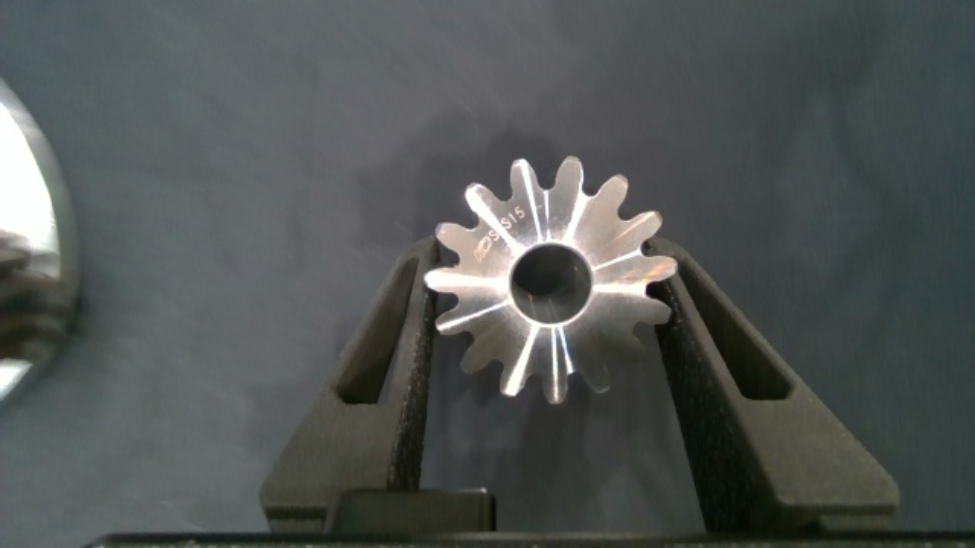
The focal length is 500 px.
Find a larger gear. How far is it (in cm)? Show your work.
Position in the image: (564, 311)
Edge pixels: (466, 371), (627, 184)
Span in pixels = sqrt((627 - 466)^2 + (371 - 184)^2) = 247 px
True span ≈ 4.8 cm
Depth = focal length * true span / span in pixels = 500 * 4.8 / 247 = 9.7 cm
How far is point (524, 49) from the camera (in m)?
0.143
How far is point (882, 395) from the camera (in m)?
0.167
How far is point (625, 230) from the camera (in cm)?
9.7
